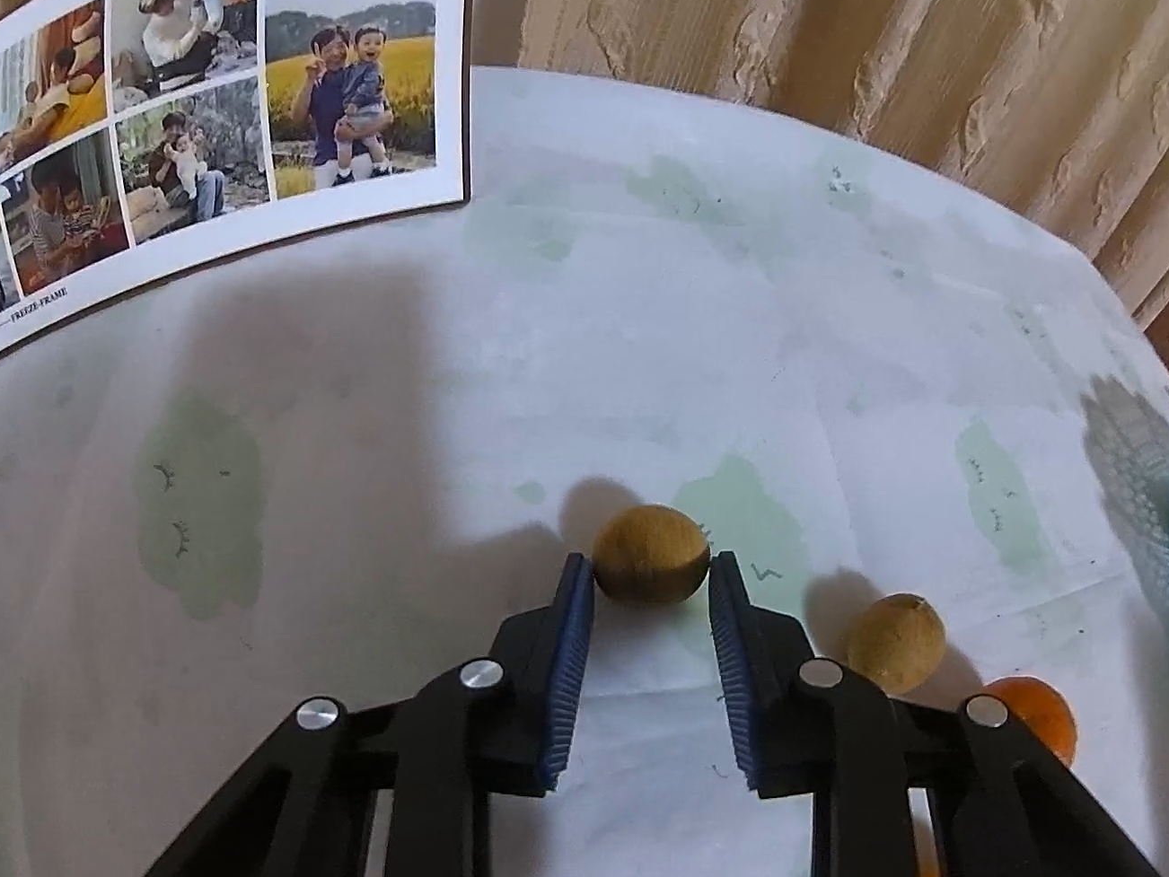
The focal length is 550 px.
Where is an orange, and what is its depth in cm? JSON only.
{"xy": [1039, 712], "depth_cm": 10.2}
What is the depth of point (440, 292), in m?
0.178
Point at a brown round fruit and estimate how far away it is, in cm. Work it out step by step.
Pixel: (650, 555)
Opposite edges: (591, 554), (710, 554)
Span in the image = 710 - 591 = 119 px
True span ≈ 2.7 cm
Distance = focal length · true span / span in the image = 550 · 2.7 / 119 = 12.5 cm
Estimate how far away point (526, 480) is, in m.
0.145
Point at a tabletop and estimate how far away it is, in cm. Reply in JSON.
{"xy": [567, 375], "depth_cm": 17.0}
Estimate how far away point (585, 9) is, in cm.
40.7
